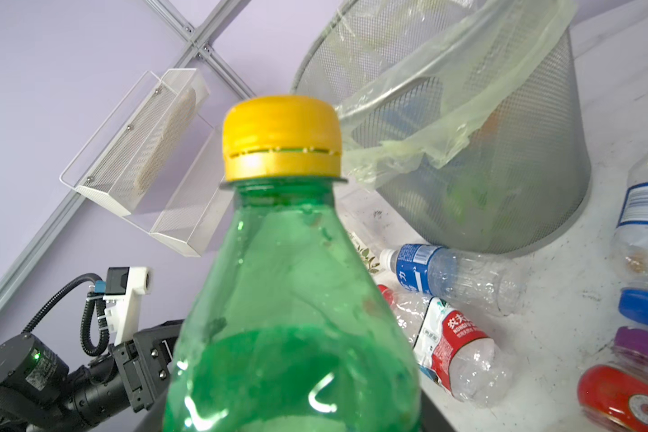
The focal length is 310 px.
Determine the physical width of the bottle @ column 474, row 279. (in centimeters)
Answer:
5.7
